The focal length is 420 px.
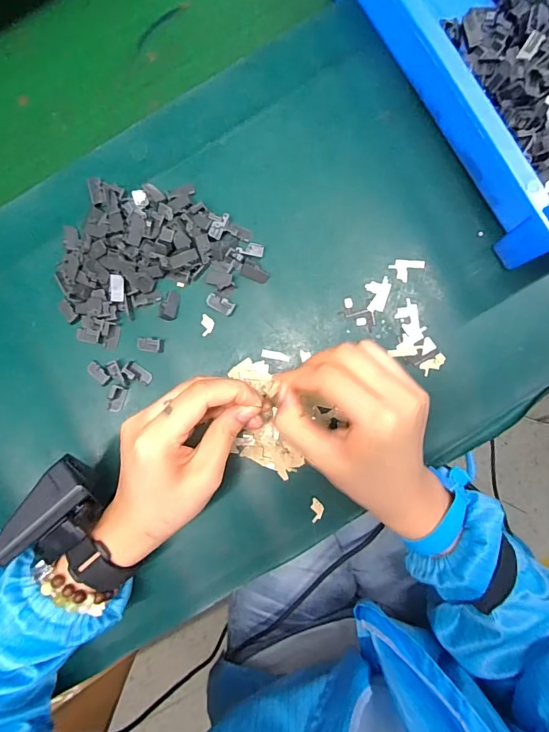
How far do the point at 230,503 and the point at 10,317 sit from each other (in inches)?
9.17

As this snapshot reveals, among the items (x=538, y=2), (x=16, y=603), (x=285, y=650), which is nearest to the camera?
(x=16, y=603)

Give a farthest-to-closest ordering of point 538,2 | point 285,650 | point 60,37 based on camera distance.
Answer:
1. point 285,650
2. point 60,37
3. point 538,2

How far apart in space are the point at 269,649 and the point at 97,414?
308 mm

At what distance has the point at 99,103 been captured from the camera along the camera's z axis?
13.95 inches

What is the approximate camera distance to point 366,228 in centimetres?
33.8

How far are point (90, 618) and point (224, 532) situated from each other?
0.106 m

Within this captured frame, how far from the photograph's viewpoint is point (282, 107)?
13.31 inches

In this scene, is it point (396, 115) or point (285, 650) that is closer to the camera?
point (396, 115)

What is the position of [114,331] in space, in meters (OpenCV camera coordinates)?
(-0.127, -0.028, 0.336)

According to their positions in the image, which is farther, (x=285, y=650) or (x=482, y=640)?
(x=285, y=650)

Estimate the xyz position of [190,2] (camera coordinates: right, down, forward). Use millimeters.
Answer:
(-71, -307, 358)

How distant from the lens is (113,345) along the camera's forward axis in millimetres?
337

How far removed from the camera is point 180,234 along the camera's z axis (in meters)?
0.321

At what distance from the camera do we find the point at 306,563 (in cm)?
46.7

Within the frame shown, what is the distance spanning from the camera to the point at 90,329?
334mm

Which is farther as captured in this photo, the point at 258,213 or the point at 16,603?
the point at 258,213

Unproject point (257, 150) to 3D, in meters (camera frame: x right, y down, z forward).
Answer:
(-0.014, -0.172, 0.339)

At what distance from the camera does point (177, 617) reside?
0.330m

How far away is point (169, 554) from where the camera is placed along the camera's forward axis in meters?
0.335

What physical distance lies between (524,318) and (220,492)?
0.276m

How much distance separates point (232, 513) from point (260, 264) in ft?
0.646

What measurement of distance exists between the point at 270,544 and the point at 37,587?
0.160 meters
